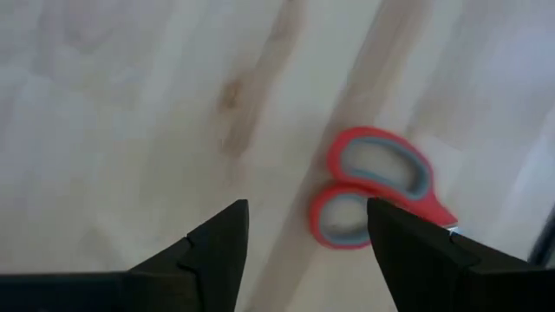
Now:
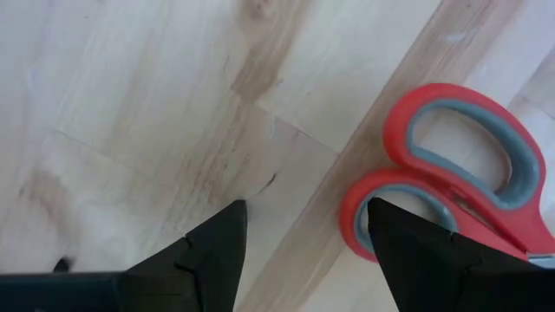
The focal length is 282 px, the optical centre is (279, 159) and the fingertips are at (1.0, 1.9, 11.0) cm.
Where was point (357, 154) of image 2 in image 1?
[315, 177]
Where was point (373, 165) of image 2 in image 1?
[327, 182]
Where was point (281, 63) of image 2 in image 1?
[251, 132]
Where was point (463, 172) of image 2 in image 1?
[385, 181]
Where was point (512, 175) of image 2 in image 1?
[415, 178]
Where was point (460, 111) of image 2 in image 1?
[372, 143]
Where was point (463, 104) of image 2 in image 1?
[374, 137]
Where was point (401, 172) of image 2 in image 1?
[345, 185]
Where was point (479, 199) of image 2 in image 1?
[398, 196]
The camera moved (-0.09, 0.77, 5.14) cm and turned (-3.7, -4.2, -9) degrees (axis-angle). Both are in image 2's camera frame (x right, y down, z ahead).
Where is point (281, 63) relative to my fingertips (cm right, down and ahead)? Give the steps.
Same point in image 1: (251, 132)
Lens distortion: small
Without the rotation = (251, 132) rotated by (3.7, 4.2, 9) degrees = (278, 111)
Shift in y = 111 - 63 = 48 px
Pixels from centre = 111 - 159 = -48 px
Depth = (focal length × move down - pixels from centre × move ahead) / shift = (282 × 0.77 - (-48) × 5.14) / 48 = (217.14 - (-246.72)) / 48 = 463.86 / 48 = 9.7 cm
Right of the camera = (x - centre x) × depth / focal length = (281 - 279) × 9.7 / 282 = 0.1 cm
Down from the camera = (y - centre y) × depth / focal length = (63 - 159) × 9.7 / 282 = -3.3 cm
From the fingertips = (right, down, depth) - fingertips = (0.1, -3.3, 9.7) - (1.0, 1.9, 11.0) = (-0.9, -5.2, -1.3) cm
Between the fingers? no
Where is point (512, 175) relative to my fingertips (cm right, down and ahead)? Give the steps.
Same point in image 1: (415, 178)
Lens distortion: small
Without the rotation = (415, 178) rotated by (3.7, 4.2, 9) degrees = (437, 184)
Shift in x = 437 - 512 = -75 px
Pixels from centre = 437 - 279 = 158 px
Depth = (focal length × move right - pixels from centre × move ahead) / shift = (282 × (-0.09) - 158 × 5.14) / (-75) = (-25.38 - 812.12) / (-75) = -837.5 / (-75) = 11.2 cm
Right of the camera ≈ 9.4 cm
Down from the camera ≈ 0.7 cm
From the fingertips = (right, down, depth) - fingertips = (9.4, 0.7, 11.2) - (1.0, 1.9, 11.0) = (8.4, -1.2, 0.2) cm
Between the fingers? no
